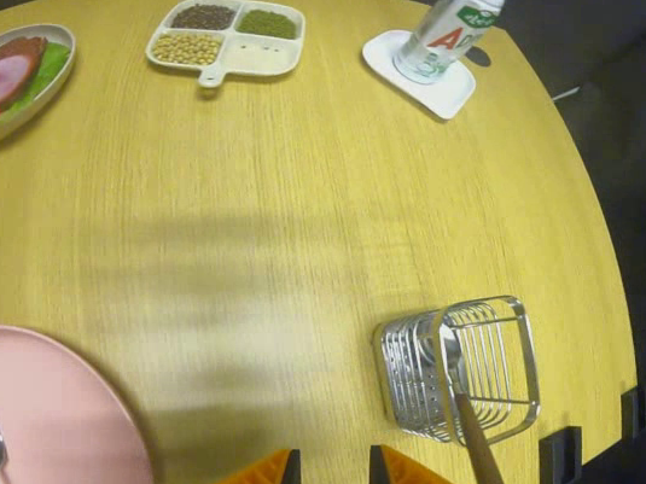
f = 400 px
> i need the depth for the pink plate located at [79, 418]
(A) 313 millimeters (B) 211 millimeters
B
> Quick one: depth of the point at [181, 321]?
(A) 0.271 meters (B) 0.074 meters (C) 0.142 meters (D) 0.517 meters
A
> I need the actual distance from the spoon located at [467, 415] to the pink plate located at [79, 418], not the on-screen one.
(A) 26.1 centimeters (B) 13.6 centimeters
A
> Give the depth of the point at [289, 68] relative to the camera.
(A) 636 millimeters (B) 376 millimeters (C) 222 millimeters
B
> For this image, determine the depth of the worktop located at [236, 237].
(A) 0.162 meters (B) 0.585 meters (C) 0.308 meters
C
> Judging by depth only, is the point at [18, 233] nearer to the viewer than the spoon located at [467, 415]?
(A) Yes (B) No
B
